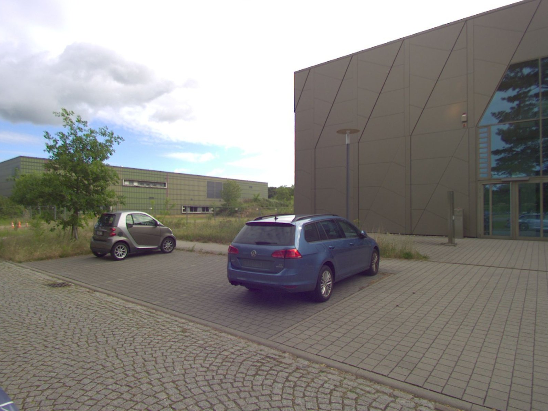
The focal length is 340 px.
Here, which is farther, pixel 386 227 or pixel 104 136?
pixel 386 227

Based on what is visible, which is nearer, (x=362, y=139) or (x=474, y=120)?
(x=474, y=120)

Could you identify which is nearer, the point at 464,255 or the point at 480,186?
the point at 464,255

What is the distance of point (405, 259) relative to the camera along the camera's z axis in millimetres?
10369

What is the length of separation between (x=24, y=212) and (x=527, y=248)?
1880 inches

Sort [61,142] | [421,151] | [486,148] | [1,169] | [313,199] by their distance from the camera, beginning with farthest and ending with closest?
1. [1,169]
2. [313,199]
3. [421,151]
4. [486,148]
5. [61,142]

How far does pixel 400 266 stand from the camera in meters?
9.41

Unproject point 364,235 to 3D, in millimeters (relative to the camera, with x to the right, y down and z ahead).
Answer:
(1962, 638, 7598)

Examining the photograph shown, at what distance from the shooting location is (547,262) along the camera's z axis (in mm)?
9840

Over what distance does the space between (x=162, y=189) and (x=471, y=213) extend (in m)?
69.1

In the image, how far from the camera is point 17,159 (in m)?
54.6

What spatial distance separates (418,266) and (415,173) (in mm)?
9505

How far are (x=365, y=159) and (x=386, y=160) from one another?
1.11 m

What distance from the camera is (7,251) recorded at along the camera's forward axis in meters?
11.1

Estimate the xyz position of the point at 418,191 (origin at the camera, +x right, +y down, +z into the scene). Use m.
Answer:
(7.13, -0.65, 17.52)

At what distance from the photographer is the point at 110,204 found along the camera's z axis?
48.0 ft

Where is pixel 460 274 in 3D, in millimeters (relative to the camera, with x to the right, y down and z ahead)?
(4341, 1558, 8336)

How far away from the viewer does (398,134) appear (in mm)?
18097

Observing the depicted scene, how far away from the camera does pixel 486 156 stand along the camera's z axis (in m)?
15.8

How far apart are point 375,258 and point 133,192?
69.9m

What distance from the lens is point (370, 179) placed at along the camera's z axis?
1897 centimetres

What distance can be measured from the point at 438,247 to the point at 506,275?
5199 mm

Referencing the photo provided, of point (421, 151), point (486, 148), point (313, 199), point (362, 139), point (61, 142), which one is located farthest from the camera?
point (313, 199)
